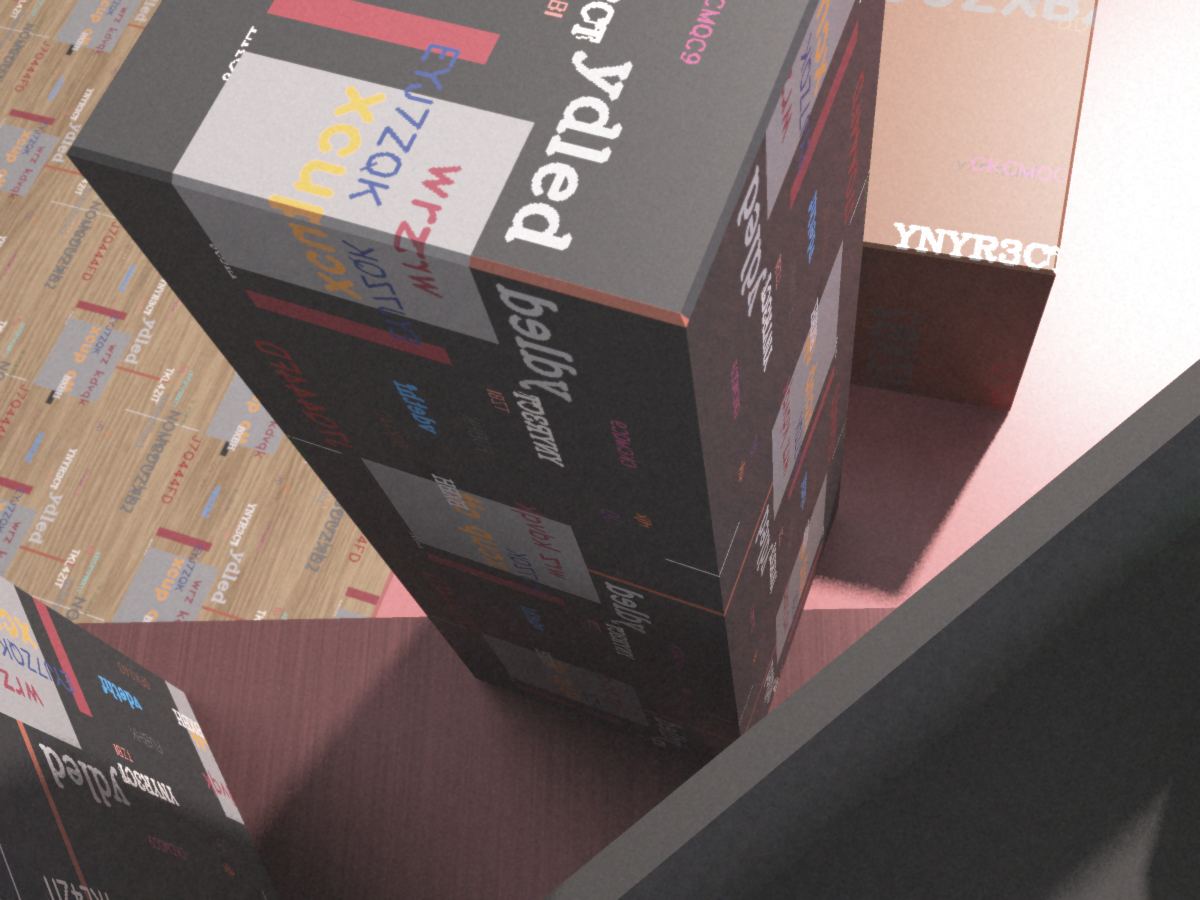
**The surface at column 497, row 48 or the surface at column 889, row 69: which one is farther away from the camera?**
the surface at column 889, row 69

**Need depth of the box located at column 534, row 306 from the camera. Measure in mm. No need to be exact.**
132 mm

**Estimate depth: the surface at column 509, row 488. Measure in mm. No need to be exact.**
187 mm

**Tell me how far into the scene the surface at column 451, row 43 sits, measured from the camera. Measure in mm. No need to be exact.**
140 mm

